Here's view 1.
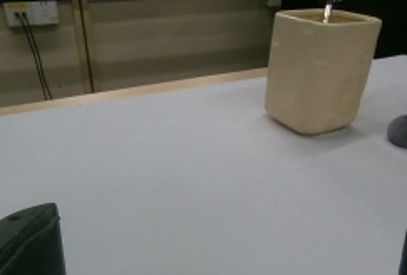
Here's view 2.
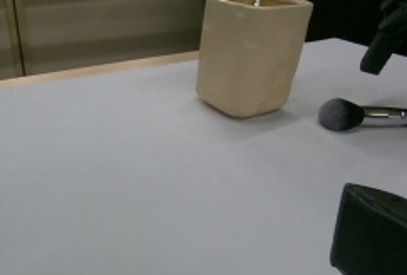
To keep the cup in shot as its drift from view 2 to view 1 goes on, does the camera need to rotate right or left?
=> right
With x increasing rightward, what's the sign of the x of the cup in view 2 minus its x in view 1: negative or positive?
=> negative
